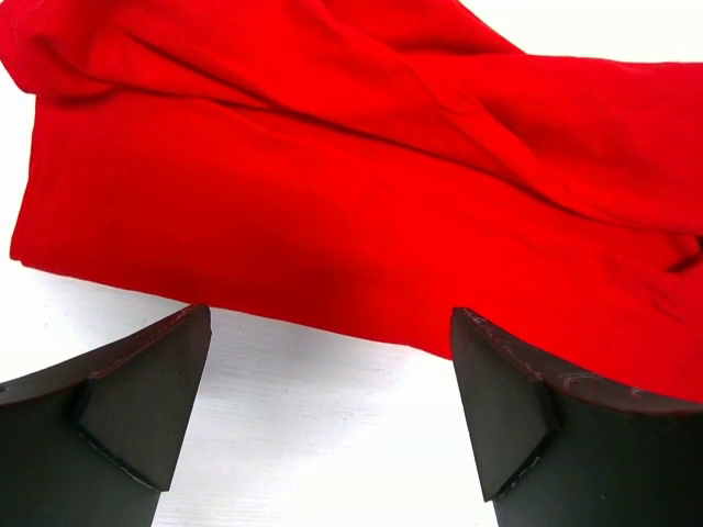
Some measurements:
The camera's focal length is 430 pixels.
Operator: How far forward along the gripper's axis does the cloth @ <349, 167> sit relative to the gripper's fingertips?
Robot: 0.102 meters
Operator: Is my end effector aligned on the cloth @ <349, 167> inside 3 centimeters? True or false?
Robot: True
